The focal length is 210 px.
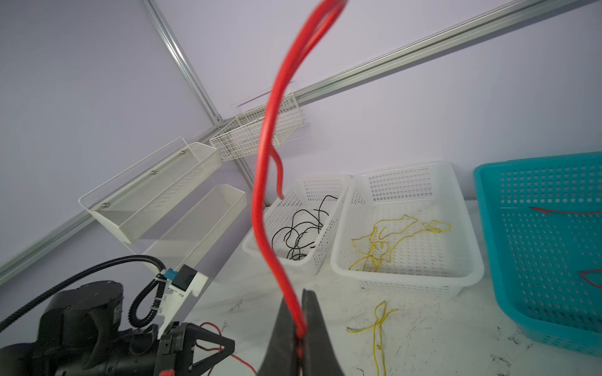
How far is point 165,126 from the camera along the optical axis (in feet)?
2.316

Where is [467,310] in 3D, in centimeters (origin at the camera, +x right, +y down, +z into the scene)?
(31.1, 22.2, 38.7)

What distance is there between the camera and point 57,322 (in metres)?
0.236

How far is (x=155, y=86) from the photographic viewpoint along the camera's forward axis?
690 mm

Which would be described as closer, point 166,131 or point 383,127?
point 383,127

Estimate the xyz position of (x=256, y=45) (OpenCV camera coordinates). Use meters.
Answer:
(-0.118, -0.368, 0.611)

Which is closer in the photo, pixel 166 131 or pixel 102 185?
pixel 102 185

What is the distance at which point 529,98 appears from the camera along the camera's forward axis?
0.423 meters

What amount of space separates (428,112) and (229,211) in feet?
2.042

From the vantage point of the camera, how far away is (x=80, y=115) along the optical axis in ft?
1.781

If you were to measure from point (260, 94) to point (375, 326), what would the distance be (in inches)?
26.30

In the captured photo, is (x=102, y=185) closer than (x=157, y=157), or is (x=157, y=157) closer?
(x=102, y=185)

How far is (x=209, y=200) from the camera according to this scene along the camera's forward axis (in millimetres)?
782

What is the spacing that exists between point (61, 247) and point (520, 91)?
105.5 centimetres

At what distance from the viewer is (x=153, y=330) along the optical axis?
30.2 cm

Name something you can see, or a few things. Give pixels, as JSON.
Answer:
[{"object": "thin red cable", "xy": [569, 213]}]

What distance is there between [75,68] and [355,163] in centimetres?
80.5

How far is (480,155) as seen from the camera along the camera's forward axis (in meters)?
0.521
